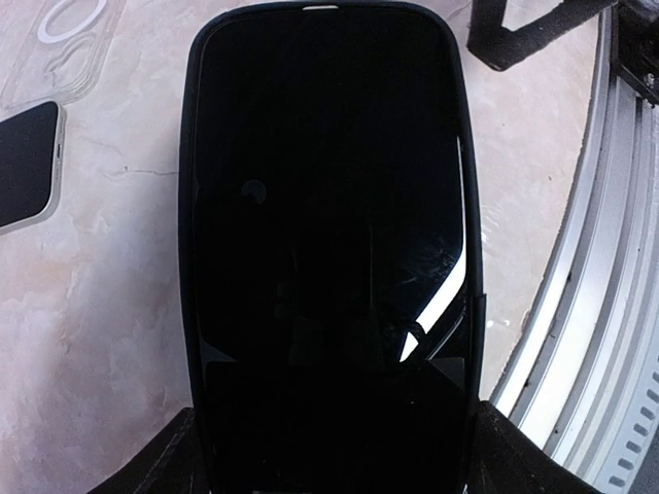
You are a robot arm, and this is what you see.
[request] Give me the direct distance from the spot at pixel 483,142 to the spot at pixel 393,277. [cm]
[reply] Estimated: 12.1cm.
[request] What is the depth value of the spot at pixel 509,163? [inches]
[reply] That's 6.6in.
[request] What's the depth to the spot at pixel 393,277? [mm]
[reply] Close to 86mm.
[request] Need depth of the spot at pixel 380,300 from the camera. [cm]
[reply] 8.6cm from the camera.
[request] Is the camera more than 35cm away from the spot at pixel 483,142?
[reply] No
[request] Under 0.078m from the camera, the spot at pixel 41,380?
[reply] No
